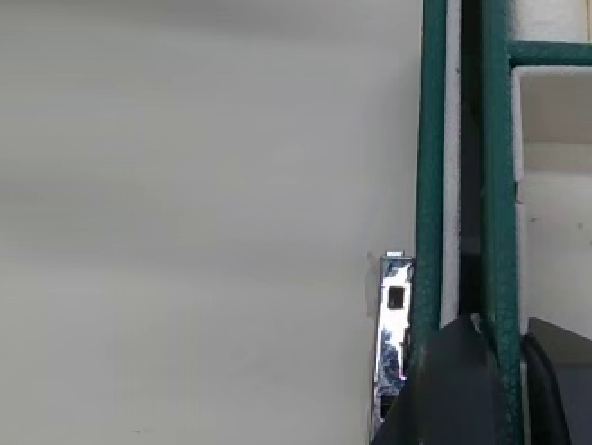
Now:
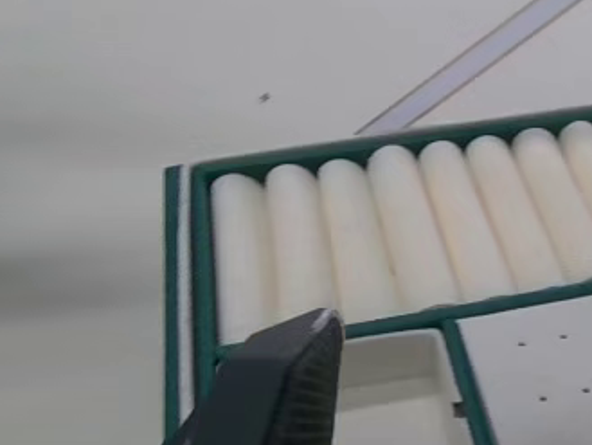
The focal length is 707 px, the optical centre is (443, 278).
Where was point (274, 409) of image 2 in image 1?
on the gripper
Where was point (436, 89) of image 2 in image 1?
out of view
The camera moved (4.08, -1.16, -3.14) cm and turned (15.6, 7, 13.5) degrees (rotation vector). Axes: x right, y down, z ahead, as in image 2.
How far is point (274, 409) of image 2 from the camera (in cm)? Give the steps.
Match in image 1: it moves with the camera, so can't triangulate
Depth: about 6.9 cm
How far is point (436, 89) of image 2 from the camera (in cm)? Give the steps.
Match in image 1: out of view, so can't triangulate
Depth: about 32.5 cm
